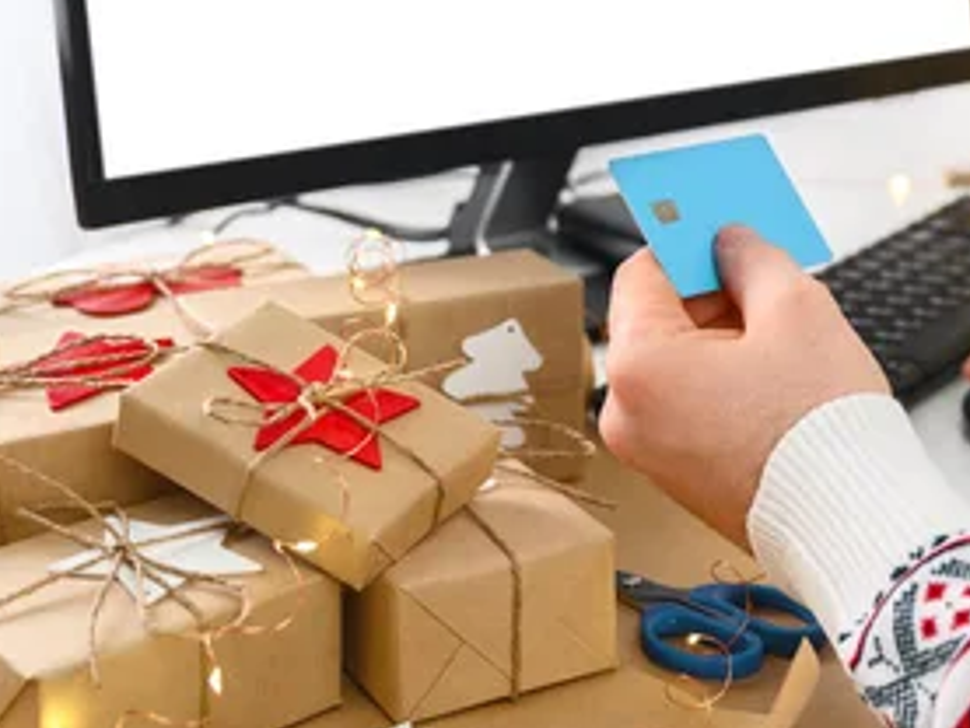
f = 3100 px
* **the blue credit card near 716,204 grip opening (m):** 0.09
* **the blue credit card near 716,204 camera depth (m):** 1.36
